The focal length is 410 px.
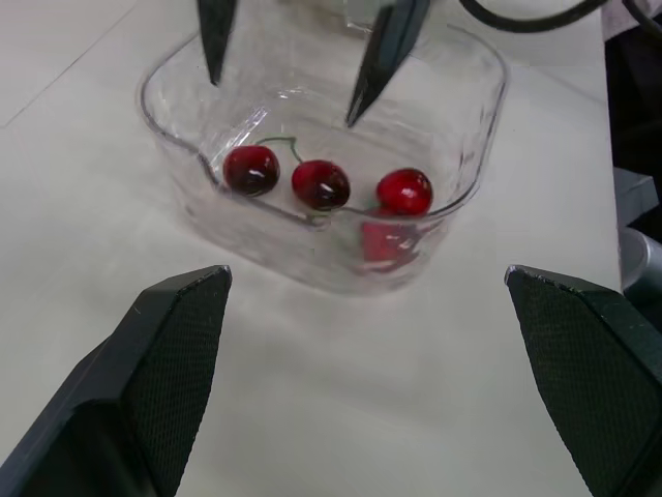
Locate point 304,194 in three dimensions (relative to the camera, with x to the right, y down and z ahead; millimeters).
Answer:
(-16, -28, 226)

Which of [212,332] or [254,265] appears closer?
[212,332]

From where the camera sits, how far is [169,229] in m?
0.228

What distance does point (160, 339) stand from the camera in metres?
0.064

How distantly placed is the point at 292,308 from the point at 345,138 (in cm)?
12.4

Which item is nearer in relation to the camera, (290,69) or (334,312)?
(334,312)

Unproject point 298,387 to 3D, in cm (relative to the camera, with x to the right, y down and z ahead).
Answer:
(-1.6, 6.6, 18.9)

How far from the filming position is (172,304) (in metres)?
0.070

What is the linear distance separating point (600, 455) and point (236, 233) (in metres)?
0.197

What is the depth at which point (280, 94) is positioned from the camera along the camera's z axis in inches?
11.28

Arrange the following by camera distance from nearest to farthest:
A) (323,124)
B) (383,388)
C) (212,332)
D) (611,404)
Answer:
(611,404) → (212,332) → (383,388) → (323,124)

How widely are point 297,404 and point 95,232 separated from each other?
0.469 feet

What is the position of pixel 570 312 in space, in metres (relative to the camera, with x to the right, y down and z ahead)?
(0.045, 0.013, 0.077)

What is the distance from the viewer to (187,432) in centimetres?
7.3

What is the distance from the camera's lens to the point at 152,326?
0.065 m

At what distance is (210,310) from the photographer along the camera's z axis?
0.284 feet

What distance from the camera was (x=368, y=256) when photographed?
22.5 cm

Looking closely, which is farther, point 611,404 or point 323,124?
point 323,124

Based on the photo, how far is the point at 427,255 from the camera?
0.237 m

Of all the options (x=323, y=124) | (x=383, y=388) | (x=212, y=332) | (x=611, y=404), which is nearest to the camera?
(x=611, y=404)

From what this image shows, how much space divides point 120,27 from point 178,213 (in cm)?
18.0

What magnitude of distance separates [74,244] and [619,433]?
0.787 feet

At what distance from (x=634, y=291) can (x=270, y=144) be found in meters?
0.384
